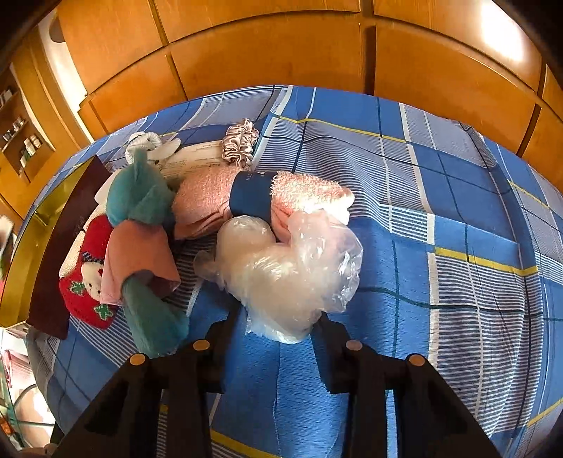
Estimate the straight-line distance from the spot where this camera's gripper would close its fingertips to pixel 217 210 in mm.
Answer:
70

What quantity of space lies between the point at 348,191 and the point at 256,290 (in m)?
0.083

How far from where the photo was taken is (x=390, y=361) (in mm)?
67

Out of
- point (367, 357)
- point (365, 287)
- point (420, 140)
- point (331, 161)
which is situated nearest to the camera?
point (367, 357)

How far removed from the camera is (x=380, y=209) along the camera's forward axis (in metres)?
0.152

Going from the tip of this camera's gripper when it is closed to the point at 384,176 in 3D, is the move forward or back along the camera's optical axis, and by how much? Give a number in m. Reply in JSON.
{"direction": "forward", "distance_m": 0.043}

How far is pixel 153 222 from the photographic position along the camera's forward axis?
0.119m

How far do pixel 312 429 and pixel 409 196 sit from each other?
18.7 cm

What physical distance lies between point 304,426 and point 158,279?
4.74 inches

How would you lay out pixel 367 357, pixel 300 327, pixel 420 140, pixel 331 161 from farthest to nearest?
1. pixel 420 140
2. pixel 331 161
3. pixel 300 327
4. pixel 367 357

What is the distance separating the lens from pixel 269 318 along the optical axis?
0.097 meters

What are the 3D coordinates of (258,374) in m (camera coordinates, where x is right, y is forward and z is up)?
(-0.010, 0.104, -0.070)

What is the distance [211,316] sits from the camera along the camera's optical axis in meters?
0.126

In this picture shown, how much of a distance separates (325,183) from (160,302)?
122 mm

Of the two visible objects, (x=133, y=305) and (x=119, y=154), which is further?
(x=119, y=154)

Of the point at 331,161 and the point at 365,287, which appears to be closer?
the point at 365,287

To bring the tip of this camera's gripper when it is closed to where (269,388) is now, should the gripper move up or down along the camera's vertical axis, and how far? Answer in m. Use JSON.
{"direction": "down", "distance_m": 0.040}

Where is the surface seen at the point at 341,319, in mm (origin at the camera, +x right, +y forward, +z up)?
(37, 116, -42)

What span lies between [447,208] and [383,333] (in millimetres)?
136

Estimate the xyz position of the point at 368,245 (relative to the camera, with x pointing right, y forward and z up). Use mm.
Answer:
(60, 134, 1)

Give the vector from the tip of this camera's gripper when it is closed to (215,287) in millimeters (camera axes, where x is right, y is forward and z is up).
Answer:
(-41, 6, 10)

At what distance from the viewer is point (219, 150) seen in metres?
0.188

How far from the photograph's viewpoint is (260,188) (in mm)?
127

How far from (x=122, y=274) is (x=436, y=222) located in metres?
0.226

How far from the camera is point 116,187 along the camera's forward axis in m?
0.123

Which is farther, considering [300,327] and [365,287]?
[365,287]

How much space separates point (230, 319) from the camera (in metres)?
0.093
